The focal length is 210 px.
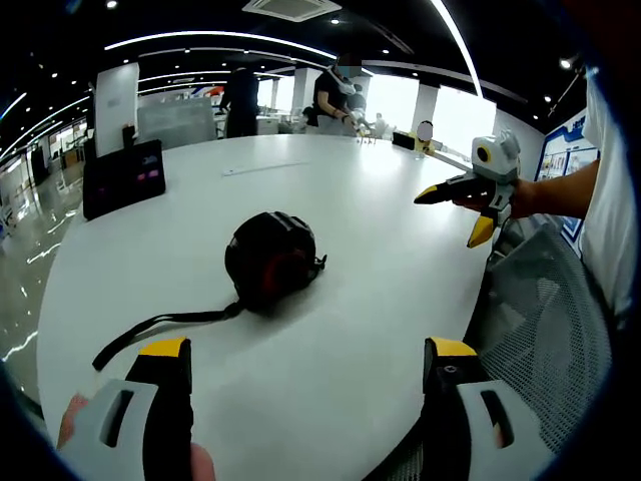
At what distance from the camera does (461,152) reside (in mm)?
3795

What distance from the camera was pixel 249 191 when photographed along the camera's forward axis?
0.43 metres

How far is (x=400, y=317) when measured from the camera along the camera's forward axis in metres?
0.22

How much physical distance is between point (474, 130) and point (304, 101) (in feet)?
14.95

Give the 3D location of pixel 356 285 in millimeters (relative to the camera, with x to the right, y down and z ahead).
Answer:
(51, 52, 252)

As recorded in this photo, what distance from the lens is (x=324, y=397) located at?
0.466ft

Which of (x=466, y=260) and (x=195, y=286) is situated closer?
(x=195, y=286)

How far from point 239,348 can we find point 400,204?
465 millimetres

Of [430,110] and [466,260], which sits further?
[430,110]

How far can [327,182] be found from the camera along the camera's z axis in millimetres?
532

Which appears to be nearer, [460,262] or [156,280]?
[156,280]

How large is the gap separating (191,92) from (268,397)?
704.6 centimetres

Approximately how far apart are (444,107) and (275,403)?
580.3 cm

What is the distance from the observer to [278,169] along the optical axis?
58.1 cm

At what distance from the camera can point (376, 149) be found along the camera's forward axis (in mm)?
1191

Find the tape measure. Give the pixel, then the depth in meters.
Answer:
[270,259], 0.164 meters

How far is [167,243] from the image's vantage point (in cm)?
26.6

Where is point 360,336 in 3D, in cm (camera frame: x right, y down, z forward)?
(4.6, 9.4, 19.5)
